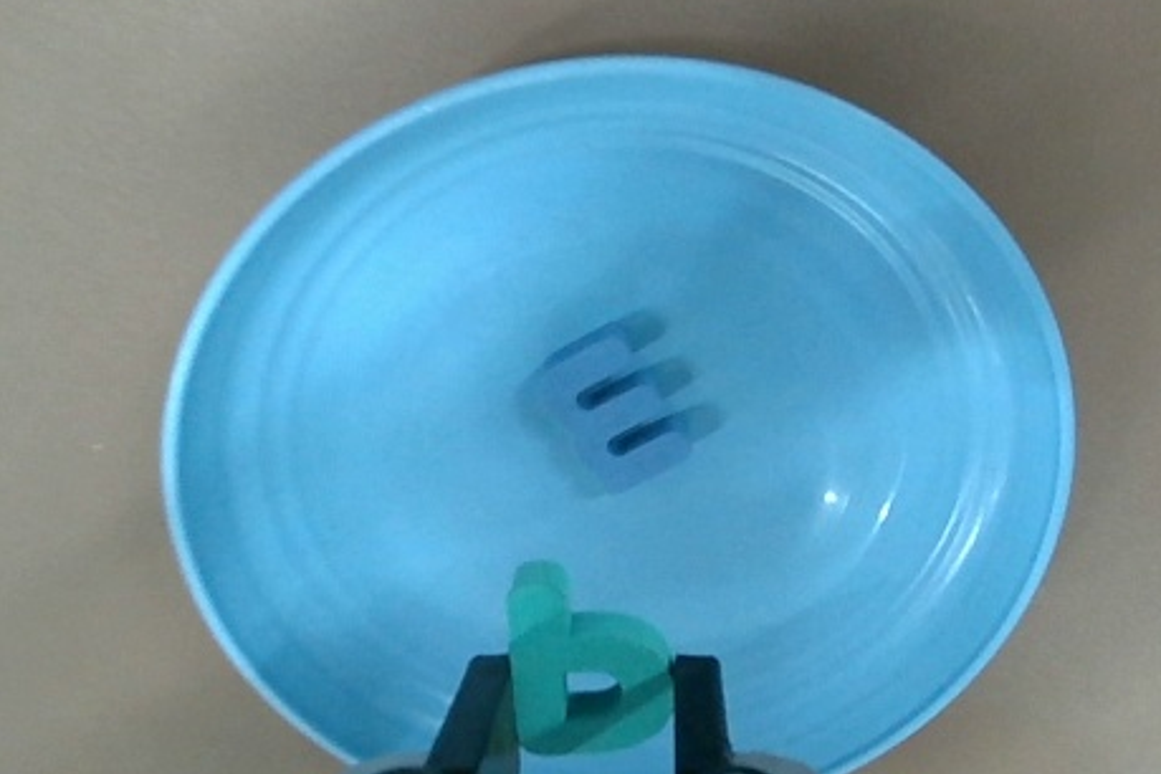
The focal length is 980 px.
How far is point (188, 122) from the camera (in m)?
0.198
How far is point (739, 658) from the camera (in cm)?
25.6
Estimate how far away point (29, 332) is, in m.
0.214
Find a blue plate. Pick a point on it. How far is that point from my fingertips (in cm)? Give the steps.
Where the fingertips would meet: at (591, 713), depth ~ 16.4 cm
Blue plate: at (833, 514), depth ~ 24.1 cm
Forward = object depth - fingertip depth = 24.1 - 16.4 = 7.7 cm
Right of the fingertips ~ 5.5 cm
Down from the fingertips ~ -2.0 cm
Total distance = sqrt(forward**2 + right**2 + down**2) = sqrt(7.7**2 + 5.5**2 + (-2.0)**2) = 9.7 cm
